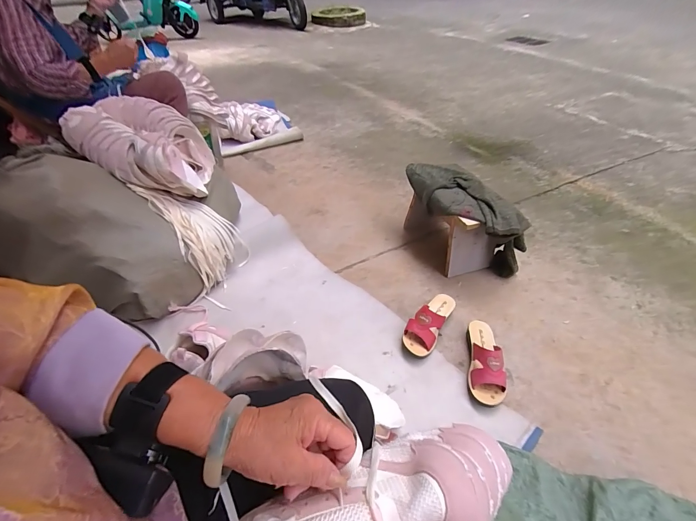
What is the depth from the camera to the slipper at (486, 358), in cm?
82.7
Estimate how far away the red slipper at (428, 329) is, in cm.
90.7
